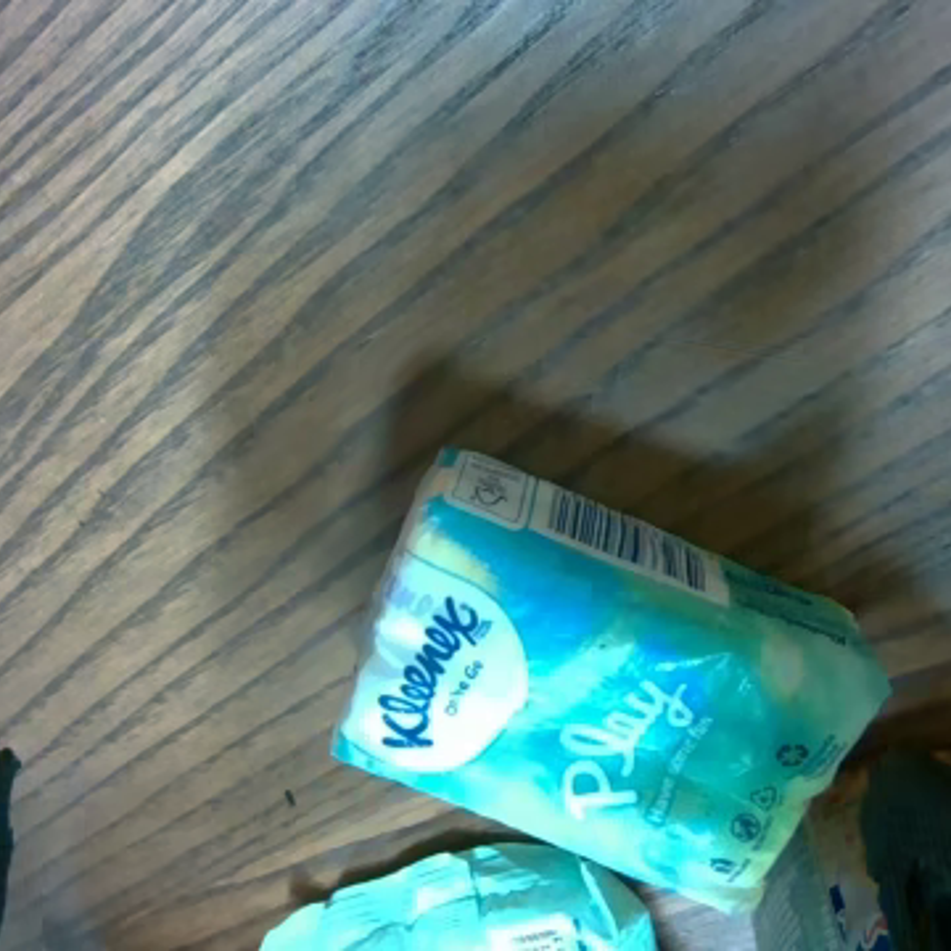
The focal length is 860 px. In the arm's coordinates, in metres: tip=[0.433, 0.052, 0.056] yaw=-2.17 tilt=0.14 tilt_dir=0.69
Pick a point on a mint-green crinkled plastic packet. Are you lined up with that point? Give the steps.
Mint-green crinkled plastic packet: pixel (619, 696)
Spot straight below the gripper: (488, 621)
Offset right in the image ≈ 0.020 m
Offset up in the image ≈ -0.011 m
Image right, in the arm's axes = (cos(yaw), sin(yaw)) = (cos(-2.17), sin(-2.17)) = (-0.564, -0.826)
Image up, in the arm's axes = (-sin(yaw), cos(yaw)) = (0.826, -0.564)
Move = offset right × image right + offset up × image up = 0.020 × (-0.564, -0.826) + (-0.011) × (0.826, -0.564) = (-0.020, -0.010) m
Goal = tip + move = (0.433, 0.052) + (-0.020, -0.010) = (0.413, 0.042) m
Length of the move = √((-0.020)² + (-0.010)²) = 0.022 m
Lined up (within 0.02 m)? 0.022 ≥ 0.02, so no
